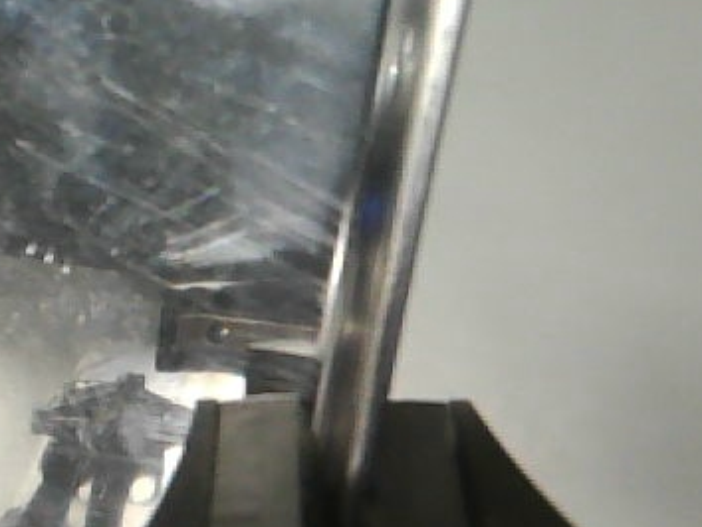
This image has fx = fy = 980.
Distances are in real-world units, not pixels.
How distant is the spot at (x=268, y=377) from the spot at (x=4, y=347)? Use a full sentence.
The 3D distance between the spot at (x=4, y=347) and the spot at (x=268, y=377) comes to 4.7 cm.
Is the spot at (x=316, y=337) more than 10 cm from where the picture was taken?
Yes.
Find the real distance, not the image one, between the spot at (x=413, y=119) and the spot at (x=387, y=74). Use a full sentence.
Measured point to point, the spot at (x=413, y=119) and the spot at (x=387, y=74) are 1.0 cm apart.
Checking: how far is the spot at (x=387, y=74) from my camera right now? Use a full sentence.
The depth of the spot at (x=387, y=74) is 13.8 cm.
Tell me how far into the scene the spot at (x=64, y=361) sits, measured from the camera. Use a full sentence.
Looking through the camera, the spot at (x=64, y=361) is about 16.0 cm away.
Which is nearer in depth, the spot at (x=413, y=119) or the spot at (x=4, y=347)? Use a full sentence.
Measured from the camera, the closer of the spot at (x=413, y=119) and the spot at (x=4, y=347) is the spot at (x=413, y=119).
